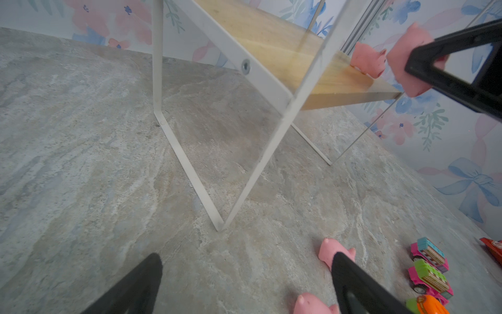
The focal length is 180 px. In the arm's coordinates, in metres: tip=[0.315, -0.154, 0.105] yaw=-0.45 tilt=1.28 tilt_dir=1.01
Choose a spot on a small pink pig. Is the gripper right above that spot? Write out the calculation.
Small pink pig: at (332, 246)
Spot straight below the gripper: (209, 299)
Error right in the picture ≈ 0.141 m
Error up in the picture ≈ 0.053 m
Picture right, in the arm's axes = (cos(yaw), sin(yaw)) = (cos(-0.45), sin(-0.45)) = (0.900, -0.435)
Picture up, in the arm's axes = (-sin(yaw), cos(yaw)) = (0.435, 0.900)
Move = error right × picture right + error up × picture up = 0.141 × (0.900, -0.435) + 0.053 × (0.435, 0.900) = (0.150, -0.014) m
Target = tip + move = (0.315, -0.154) + (0.150, -0.014) = (0.465, -0.168) m
Length of the move = √(0.150² + (-0.014)²) = 0.151 m
Lined up (within 0.02 m)? 0.151 ≥ 0.02, so no
